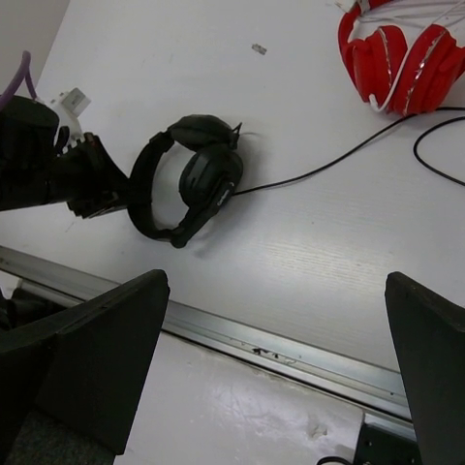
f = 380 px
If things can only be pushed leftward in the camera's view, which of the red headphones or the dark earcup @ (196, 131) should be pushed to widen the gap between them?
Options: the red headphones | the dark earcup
the dark earcup
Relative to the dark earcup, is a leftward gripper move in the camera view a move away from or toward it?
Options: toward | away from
toward
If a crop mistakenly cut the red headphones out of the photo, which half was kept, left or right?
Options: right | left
left
